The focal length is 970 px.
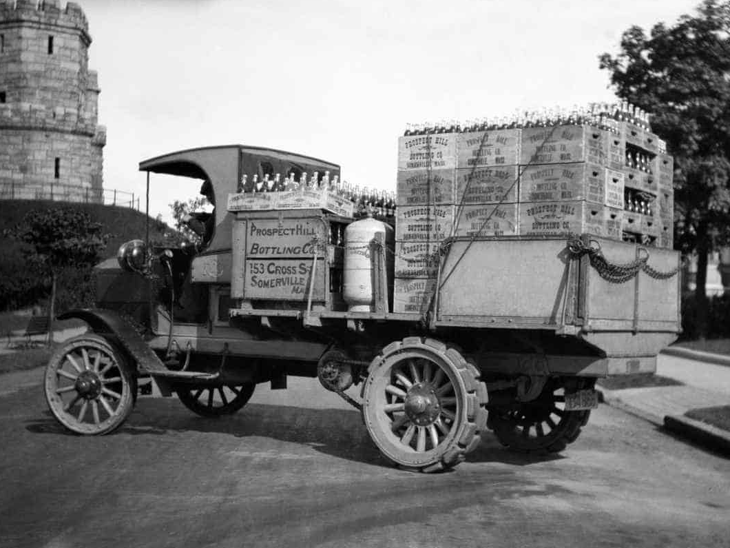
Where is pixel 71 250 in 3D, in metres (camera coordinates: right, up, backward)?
(-8.32, 0.66, -27.37)

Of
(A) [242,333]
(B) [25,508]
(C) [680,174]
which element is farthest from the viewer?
(C) [680,174]

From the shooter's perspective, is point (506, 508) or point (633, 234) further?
point (633, 234)

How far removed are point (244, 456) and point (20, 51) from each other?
59174 mm

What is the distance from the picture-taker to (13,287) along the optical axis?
4867 cm

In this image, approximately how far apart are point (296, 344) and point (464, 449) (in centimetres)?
214

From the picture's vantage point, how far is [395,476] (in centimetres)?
786

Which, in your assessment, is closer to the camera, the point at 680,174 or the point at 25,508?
the point at 25,508

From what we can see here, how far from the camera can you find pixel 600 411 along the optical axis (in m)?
13.2

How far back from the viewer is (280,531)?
19.1 feet

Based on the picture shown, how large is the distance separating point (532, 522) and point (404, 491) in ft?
4.08

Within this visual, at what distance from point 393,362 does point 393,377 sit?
20 cm

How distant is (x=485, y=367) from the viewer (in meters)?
8.44

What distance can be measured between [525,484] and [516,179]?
2.43 metres

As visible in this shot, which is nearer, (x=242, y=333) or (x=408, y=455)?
(x=408, y=455)

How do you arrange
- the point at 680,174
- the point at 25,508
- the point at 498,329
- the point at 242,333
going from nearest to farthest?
the point at 25,508
the point at 498,329
the point at 242,333
the point at 680,174

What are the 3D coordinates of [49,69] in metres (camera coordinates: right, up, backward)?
(-20.35, 13.16, -62.45)

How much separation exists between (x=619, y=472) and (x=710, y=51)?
20407mm

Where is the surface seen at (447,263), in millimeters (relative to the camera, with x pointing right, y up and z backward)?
(682, 86, -8037)

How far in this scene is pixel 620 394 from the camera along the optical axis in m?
14.8

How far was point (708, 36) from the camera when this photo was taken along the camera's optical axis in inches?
1033

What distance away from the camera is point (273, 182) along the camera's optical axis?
369 inches

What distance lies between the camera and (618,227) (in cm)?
805
